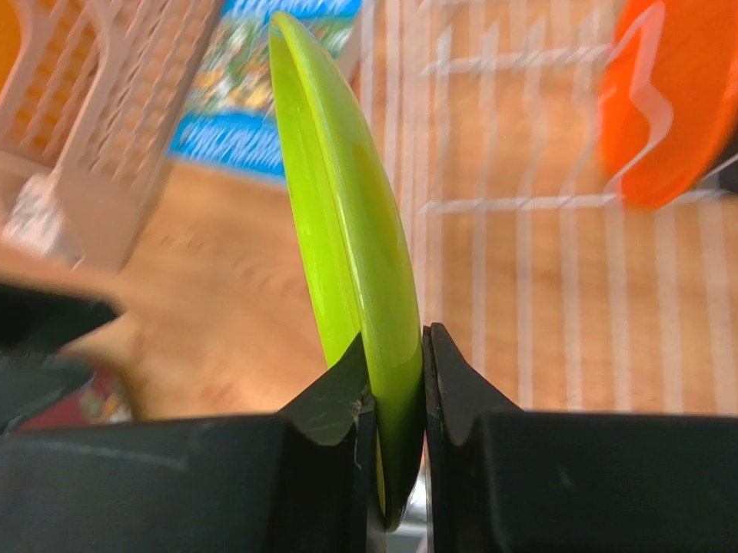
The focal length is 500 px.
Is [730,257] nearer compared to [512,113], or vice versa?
[730,257]

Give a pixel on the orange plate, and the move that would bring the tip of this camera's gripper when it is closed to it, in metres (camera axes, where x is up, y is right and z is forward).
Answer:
[672,104], offset (0.109, 0.152, 0.103)

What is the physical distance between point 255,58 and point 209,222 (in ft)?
0.47

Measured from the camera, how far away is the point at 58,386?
205 millimetres

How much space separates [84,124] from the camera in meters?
0.38

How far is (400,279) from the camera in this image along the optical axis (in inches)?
3.88

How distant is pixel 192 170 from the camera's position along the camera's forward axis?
0.45 metres

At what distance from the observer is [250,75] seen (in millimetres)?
422

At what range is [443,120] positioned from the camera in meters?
0.39

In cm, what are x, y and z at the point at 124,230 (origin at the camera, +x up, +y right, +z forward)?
(4.1, -21.1, 44.7)

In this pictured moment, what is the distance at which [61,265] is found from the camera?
1.565ft

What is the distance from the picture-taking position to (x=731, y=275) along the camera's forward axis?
0.31 m

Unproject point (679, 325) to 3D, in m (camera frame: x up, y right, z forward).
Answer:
(-0.033, 0.210, 0.318)

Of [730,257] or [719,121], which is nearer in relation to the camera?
[719,121]

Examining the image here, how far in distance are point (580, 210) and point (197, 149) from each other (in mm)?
312

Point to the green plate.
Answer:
[343,230]

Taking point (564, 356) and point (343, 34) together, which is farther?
point (343, 34)

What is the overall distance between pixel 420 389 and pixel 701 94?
0.23m

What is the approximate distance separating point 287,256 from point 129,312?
6.08 inches
